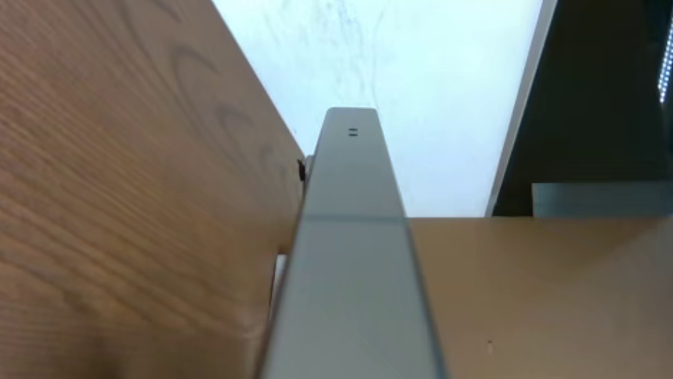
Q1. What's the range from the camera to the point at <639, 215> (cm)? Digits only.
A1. 104.7

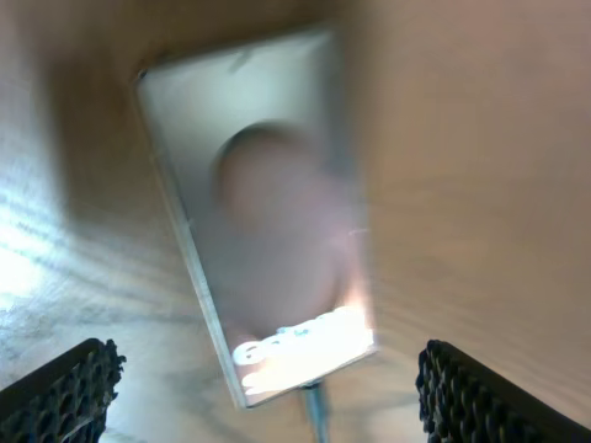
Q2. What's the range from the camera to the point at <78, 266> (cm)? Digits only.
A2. 15.1

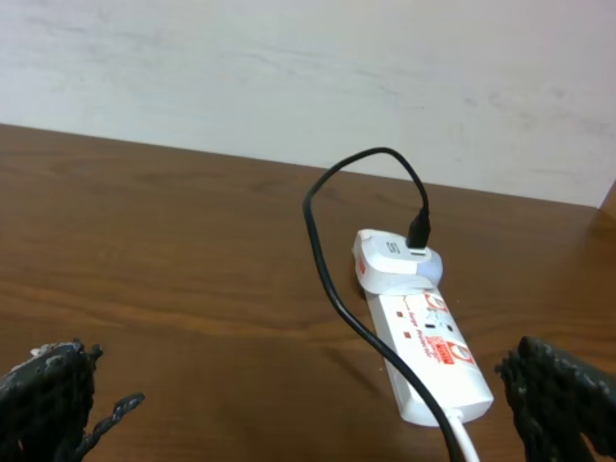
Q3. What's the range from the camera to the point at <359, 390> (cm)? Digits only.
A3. 29.6

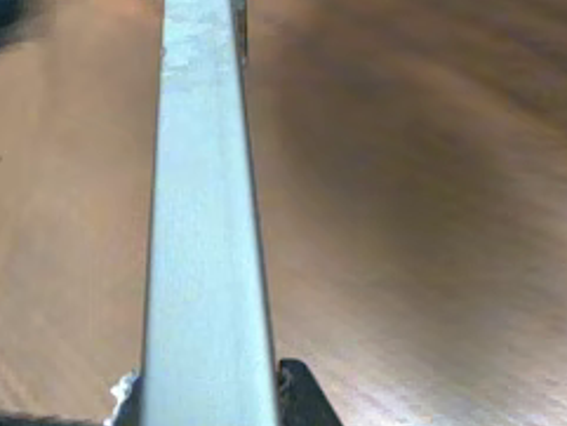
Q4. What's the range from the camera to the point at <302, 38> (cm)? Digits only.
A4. 26.4

